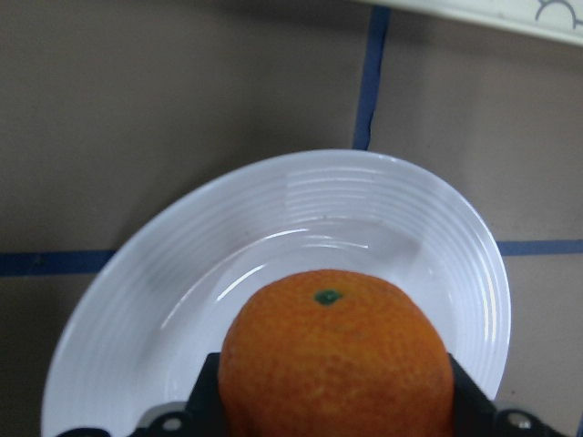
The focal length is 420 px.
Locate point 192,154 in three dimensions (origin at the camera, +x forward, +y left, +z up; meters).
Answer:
(0.185, 0.044, 0.029)

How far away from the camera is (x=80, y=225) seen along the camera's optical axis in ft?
0.577

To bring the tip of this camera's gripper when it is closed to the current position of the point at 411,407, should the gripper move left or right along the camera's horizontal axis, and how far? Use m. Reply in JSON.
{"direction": "right", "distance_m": 0.017}

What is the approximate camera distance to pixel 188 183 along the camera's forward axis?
0.614ft

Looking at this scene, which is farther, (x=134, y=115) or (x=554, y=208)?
(x=554, y=208)

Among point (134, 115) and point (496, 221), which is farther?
point (496, 221)

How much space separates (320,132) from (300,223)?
0.164 feet

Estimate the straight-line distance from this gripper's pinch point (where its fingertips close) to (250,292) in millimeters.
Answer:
53

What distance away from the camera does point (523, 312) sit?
288mm

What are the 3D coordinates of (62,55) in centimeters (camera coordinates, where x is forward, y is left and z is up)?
(16.0, 8.8, 6.3)

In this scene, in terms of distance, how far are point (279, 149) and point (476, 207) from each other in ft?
0.423

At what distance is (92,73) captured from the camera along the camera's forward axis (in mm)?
165

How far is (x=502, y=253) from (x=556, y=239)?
0.047m

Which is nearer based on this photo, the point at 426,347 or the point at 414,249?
the point at 426,347

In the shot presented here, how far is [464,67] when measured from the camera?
224 millimetres

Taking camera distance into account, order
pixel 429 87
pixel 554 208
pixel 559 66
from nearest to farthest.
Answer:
pixel 429 87 < pixel 559 66 < pixel 554 208

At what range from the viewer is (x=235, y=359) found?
4.74 inches

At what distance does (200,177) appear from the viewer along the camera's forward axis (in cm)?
18.9

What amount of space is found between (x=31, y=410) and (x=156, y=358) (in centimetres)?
6.5

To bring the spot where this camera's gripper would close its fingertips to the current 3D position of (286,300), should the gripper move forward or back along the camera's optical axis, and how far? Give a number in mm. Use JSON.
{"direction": "back", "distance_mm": 32}

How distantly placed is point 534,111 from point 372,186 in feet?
0.441

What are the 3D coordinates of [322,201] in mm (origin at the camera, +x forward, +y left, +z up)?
(180, -12, 8)

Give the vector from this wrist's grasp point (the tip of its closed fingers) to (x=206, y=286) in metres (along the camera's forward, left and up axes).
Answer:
(0.016, 0.049, 0.030)

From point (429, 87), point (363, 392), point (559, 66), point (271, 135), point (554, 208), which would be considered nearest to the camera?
point (363, 392)

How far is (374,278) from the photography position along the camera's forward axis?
145mm

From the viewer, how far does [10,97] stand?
157mm

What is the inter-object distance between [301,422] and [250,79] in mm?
141
